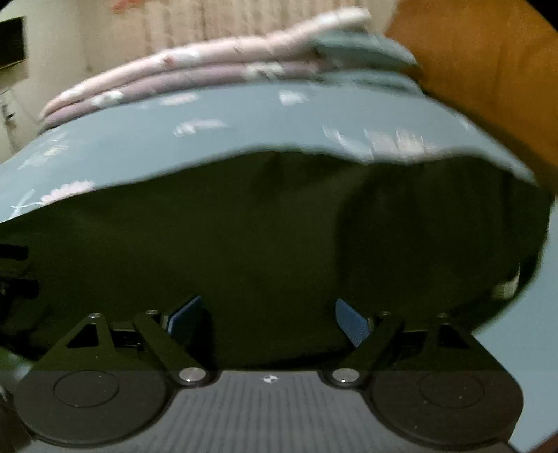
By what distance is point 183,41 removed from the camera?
71.64 inches

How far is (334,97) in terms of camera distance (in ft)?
2.060

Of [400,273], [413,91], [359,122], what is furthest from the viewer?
[413,91]

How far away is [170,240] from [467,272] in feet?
0.821

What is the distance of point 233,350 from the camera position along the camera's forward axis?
0.434 feet

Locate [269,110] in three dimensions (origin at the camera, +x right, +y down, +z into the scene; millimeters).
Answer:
(-3, -288, 530)

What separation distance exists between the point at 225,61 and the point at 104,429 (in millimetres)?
1141

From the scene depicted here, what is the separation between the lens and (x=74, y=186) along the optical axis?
0.342 meters

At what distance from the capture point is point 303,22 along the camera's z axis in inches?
65.37

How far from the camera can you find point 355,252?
0.193m

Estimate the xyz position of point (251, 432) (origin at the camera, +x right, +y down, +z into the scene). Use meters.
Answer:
(-0.004, 0.037, 0.040)

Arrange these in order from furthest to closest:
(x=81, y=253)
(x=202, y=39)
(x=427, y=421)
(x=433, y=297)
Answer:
(x=202, y=39), (x=81, y=253), (x=433, y=297), (x=427, y=421)

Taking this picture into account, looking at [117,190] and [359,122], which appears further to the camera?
[359,122]

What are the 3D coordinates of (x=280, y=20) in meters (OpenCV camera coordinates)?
(0.084, -1.893, 1.662)

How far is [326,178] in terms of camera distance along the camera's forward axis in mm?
258

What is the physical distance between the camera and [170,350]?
2.66 inches

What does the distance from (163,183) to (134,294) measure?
157 mm

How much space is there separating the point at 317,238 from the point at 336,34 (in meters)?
0.947

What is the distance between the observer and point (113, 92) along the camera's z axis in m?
0.927

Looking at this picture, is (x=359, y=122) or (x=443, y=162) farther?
(x=359, y=122)

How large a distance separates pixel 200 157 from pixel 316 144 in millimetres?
174

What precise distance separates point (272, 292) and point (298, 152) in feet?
0.610

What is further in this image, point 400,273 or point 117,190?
point 117,190
